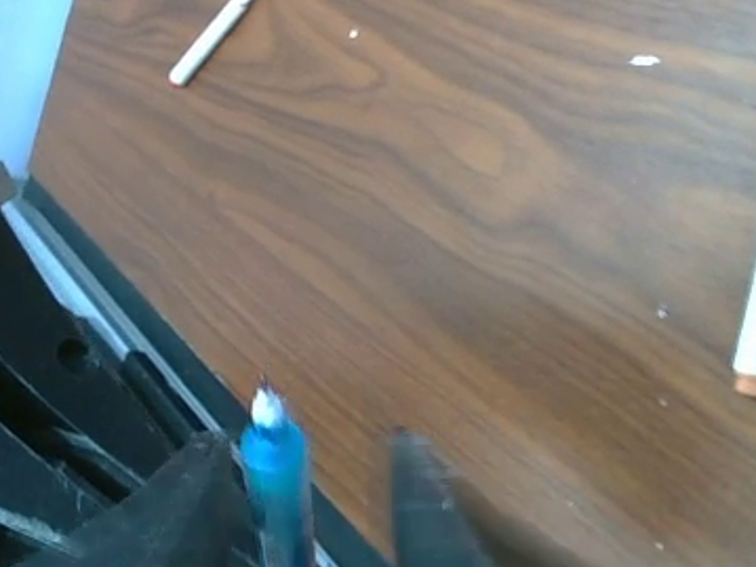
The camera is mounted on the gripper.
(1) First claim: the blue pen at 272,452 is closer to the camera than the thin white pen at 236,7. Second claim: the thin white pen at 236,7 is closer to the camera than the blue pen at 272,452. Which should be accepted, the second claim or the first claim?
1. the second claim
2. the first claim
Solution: 2.
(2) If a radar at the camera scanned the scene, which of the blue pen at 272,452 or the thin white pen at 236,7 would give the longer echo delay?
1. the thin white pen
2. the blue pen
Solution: 1.
